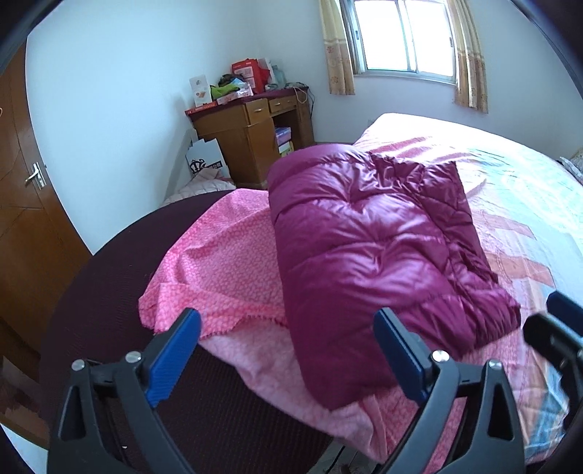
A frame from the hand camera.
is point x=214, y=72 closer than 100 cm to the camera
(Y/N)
N.

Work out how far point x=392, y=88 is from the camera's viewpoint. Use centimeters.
I'd say 148.8 cm.

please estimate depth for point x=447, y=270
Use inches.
It's roughly 5.6 in from the lens.

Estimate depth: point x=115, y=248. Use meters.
Around 0.385 m.

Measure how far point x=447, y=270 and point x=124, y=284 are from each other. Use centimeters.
Around 41.4 cm.

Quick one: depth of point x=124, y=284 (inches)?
That's 11.5 in.

